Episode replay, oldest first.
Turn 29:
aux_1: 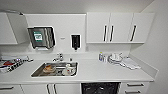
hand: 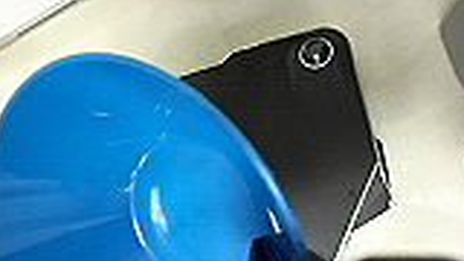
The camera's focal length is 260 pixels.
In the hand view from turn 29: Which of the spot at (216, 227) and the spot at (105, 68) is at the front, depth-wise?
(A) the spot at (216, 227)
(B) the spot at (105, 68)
(B) the spot at (105, 68)
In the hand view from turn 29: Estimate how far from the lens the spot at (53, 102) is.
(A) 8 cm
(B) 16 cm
(B) 16 cm
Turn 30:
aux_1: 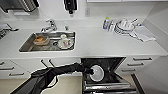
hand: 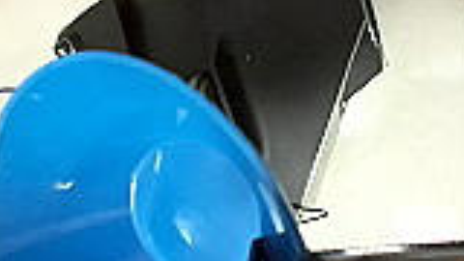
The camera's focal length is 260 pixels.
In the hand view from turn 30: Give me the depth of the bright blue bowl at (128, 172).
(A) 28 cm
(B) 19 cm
(B) 19 cm
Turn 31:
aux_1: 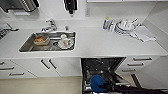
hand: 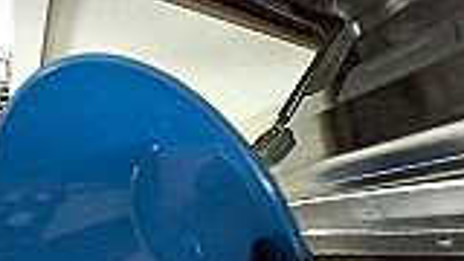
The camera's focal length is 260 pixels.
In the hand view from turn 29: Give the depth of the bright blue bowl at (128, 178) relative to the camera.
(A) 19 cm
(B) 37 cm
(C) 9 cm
(A) 19 cm
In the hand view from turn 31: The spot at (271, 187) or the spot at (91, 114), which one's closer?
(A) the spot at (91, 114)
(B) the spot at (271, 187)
(B) the spot at (271, 187)
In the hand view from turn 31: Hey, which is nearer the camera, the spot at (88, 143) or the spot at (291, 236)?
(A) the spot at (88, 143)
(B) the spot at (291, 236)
(B) the spot at (291, 236)
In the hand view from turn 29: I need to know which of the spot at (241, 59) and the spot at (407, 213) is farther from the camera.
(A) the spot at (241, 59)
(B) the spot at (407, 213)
(B) the spot at (407, 213)
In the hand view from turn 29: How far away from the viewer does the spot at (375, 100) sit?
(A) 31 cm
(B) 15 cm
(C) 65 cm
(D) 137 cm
(C) 65 cm
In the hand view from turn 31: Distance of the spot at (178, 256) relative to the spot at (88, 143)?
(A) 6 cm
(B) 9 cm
(B) 9 cm
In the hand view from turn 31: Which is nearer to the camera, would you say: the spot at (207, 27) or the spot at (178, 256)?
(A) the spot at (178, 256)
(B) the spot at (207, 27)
(A) the spot at (178, 256)
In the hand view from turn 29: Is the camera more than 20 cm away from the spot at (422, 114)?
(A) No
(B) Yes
(B) Yes
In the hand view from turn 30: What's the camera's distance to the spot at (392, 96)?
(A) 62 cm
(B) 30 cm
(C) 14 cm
(A) 62 cm
